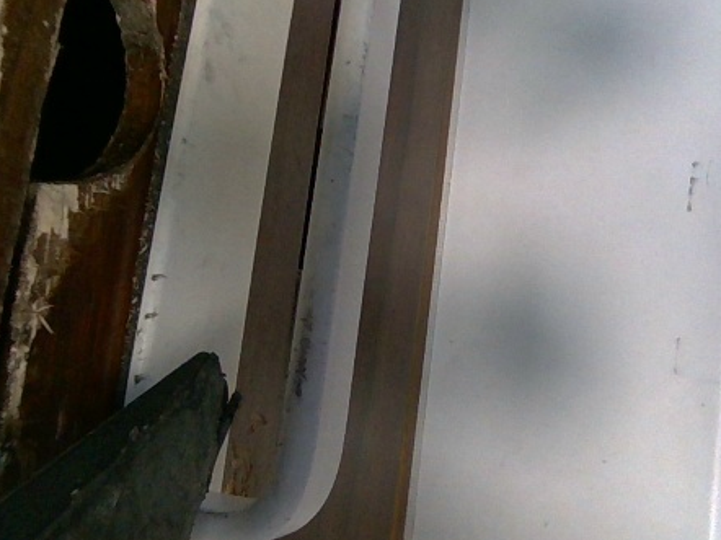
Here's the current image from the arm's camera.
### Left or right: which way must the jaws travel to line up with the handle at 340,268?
left

